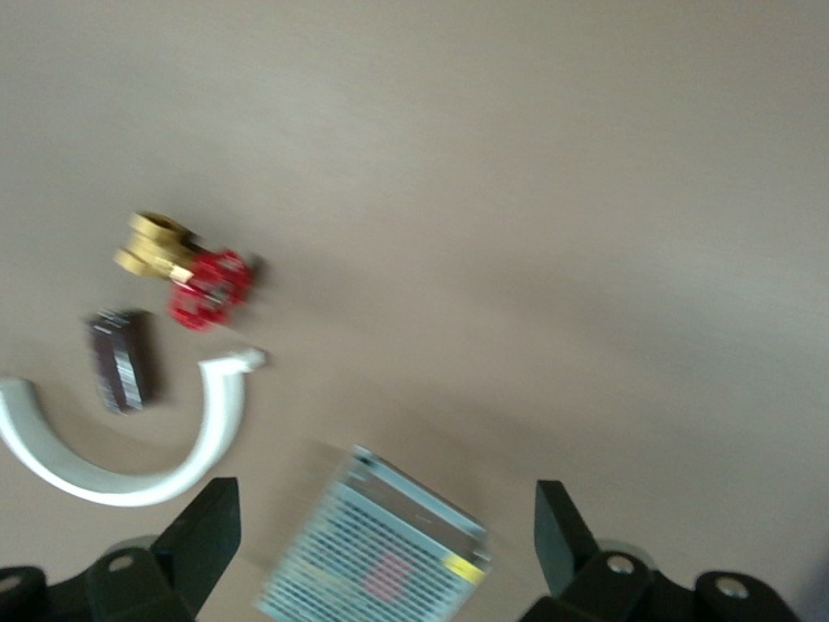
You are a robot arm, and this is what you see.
Q: Could you estimate how far the red valve is from the gripper's fingertips in each direction? Please give signed x, y, z in centimetres, where the axes are x right, y up, z backward.
A: (-11.0, 7.1, -11.5)
Q: the fingertips are the origin. camera axes are x right, y up, z backward. where is the white curved clip, in centimetres?
A: (-25.0, -2.2, -17.2)
